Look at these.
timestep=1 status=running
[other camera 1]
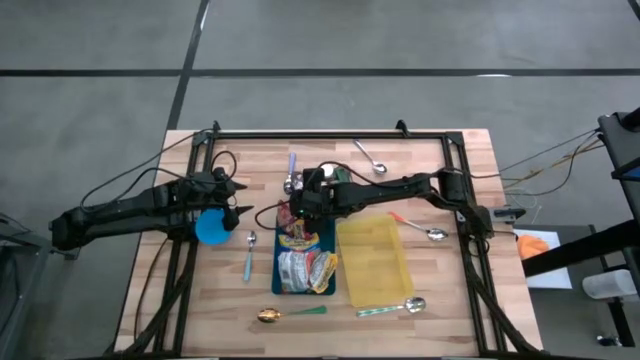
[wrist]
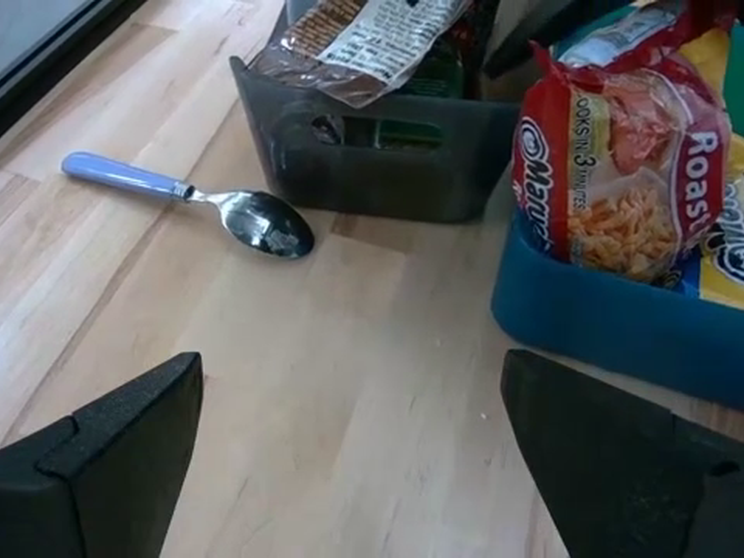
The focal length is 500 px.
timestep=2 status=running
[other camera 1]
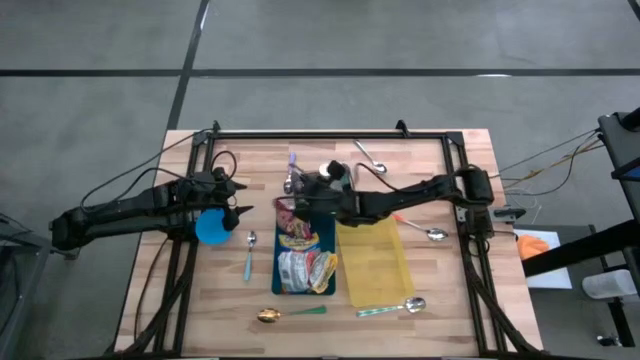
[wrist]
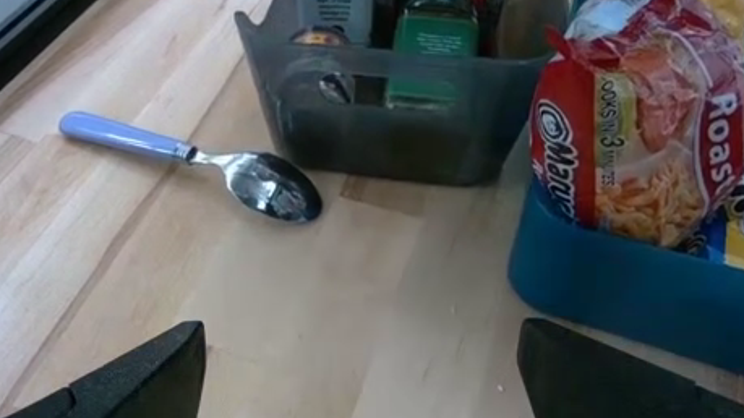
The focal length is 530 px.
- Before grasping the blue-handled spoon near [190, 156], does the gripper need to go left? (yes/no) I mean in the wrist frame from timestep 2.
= Yes.
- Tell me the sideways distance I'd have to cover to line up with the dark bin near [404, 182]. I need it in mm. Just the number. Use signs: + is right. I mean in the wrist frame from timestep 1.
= 36
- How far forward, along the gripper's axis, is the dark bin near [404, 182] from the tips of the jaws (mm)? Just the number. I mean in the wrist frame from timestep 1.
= 149
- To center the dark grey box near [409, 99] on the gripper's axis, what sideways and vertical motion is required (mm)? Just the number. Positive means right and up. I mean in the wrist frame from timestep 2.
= [29, 39]
